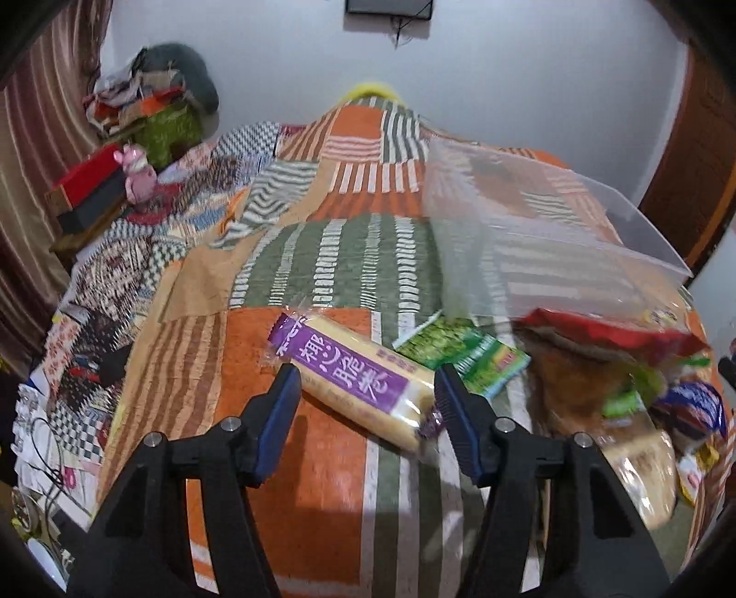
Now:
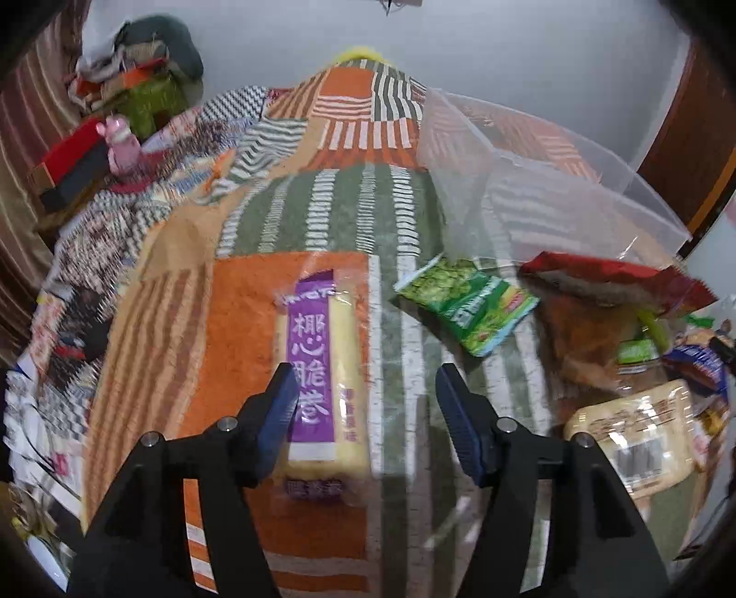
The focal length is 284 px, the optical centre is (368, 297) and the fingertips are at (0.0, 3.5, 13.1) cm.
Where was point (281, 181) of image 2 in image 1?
[291, 231]
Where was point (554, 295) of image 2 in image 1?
[548, 348]
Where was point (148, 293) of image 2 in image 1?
[167, 335]
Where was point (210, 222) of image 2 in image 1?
[224, 271]
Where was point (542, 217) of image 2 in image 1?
[541, 267]
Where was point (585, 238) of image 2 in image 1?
[582, 289]
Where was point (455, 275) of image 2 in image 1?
[450, 334]
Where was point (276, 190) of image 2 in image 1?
[286, 243]
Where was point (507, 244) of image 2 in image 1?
[504, 298]
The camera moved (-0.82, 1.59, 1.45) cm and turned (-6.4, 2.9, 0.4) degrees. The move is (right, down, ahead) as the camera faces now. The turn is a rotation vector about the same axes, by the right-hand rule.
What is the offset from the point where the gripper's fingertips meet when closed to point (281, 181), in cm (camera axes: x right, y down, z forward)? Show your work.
In image 1: (291, 231)
Lens distortion: too large to triangulate
Depth by eye: about 24.2 cm
Right of the camera: about -8.3 cm
Down from the camera: about -11.0 cm
From the fingertips = (right, down, depth) - fingertips = (-8.3, -11.0, 24.2) - (0.0, 3.5, 13.1) = (-8.3, -14.5, 11.1) cm
Between the fingers? no
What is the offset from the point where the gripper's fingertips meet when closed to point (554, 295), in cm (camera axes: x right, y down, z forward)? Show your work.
In image 1: (548, 348)
Lens distortion: too large to triangulate
Depth by eye: about 14.8 cm
Right of the camera: about 11.5 cm
Down from the camera: about -0.2 cm
From the fingertips = (right, down, depth) - fingertips = (11.5, -0.2, 14.8) - (0.0, 3.5, 13.1) = (11.5, -3.7, 1.7) cm
Between the fingers? no
